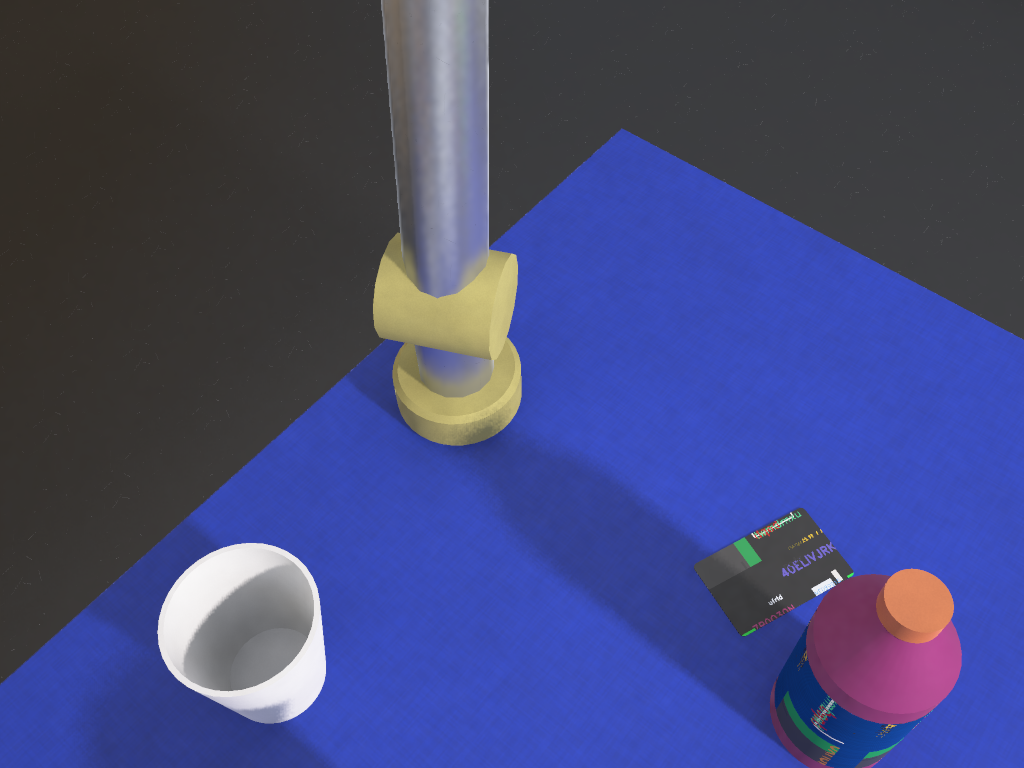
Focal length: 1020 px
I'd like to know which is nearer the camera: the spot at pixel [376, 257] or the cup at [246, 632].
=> The cup at [246, 632].
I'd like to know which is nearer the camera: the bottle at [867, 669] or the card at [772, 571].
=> The bottle.
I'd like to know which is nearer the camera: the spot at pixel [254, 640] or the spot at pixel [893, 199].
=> The spot at pixel [254, 640].
